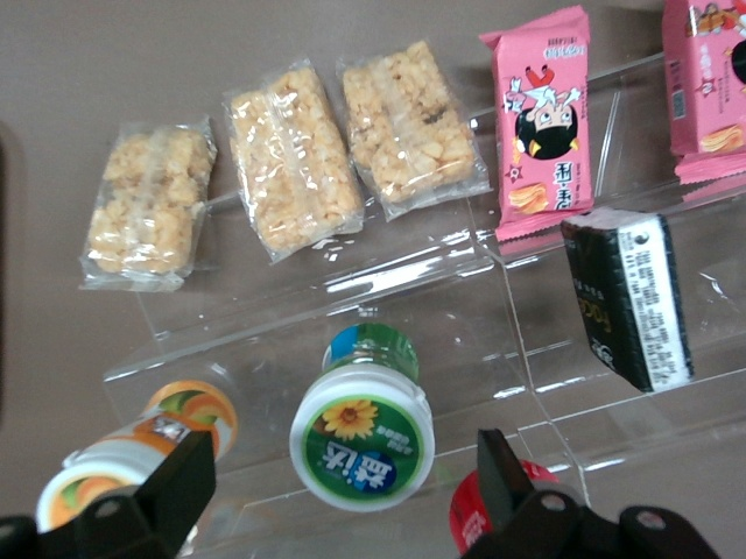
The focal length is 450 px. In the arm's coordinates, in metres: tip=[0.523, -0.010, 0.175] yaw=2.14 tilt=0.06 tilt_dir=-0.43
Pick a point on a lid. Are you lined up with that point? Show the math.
Lid: at (340, 468)
Going straight down, the gripper lands at: (352, 422)
Offset right in the image ≈ -0.005 m
Offset up in the image ≈ -0.018 m
Image right, in the arm's axes = (cos(yaw), sin(yaw)) = (cos(2.14), sin(2.14)) = (-0.539, 0.842)
Image up, in the arm's axes = (-sin(yaw), cos(yaw)) = (-0.842, -0.539)
Move = offset right * image right + offset up * image up = -0.005 * (-0.539, 0.842) + (-0.018) * (-0.842, -0.539) = (0.018, 0.005) m
Target = tip + move = (0.523, -0.010) + (0.018, 0.005) = (0.541, -0.005) m
Distance to move = sqrt(0.018^2 + 0.005^2) = 0.019 m
Lined up (within 0.02 m)? 0.019 < 0.02, so yes
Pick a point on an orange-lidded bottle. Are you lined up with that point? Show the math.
Orange-lidded bottle: at (132, 458)
Going straight down, the gripper lands at: (352, 422)
Offset right in the image ≈ -0.088 m
Offset up in the image ≈ -0.017 m
Image right, in the arm's axes = (cos(yaw), sin(yaw)) = (cos(2.14), sin(2.14)) = (-0.539, 0.842)
Image up, in the arm's axes = (-sin(yaw), cos(yaw)) = (-0.842, -0.539)
Move = offset right * image right + offset up * image up = -0.088 * (-0.539, 0.842) + (-0.017) * (-0.842, -0.539) = (0.062, -0.065) m
Target = tip + move = (0.523, -0.010) + (0.062, -0.065) = (0.585, -0.075) m
Distance to move = sqrt(0.062^2 + (-0.065)^2) = 0.090 m
Lined up (within 0.02 m)? 0.090 >= 0.02, so no
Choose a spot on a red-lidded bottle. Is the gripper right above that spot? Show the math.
Red-lidded bottle: at (467, 510)
Going straight down, the gripper lands at: (352, 422)
Offset right in the image ≈ 0.043 m
Offset up in the image ≈ -0.039 m
Image right, in the arm's axes = (cos(yaw), sin(yaw)) = (cos(2.14), sin(2.14)) = (-0.539, 0.842)
Image up, in the arm's axes = (-sin(yaw), cos(yaw)) = (-0.842, -0.539)
Move = offset right * image right + offset up * image up = 0.043 * (-0.539, 0.842) + (-0.039) * (-0.842, -0.539) = (0.010, 0.057) m
Target = tip + move = (0.523, -0.010) + (0.010, 0.057) = (0.533, 0.047) m
Distance to move = sqrt(0.010^2 + 0.057^2) = 0.058 m
Lined up (within 0.02 m)? 0.058 >= 0.02, so no
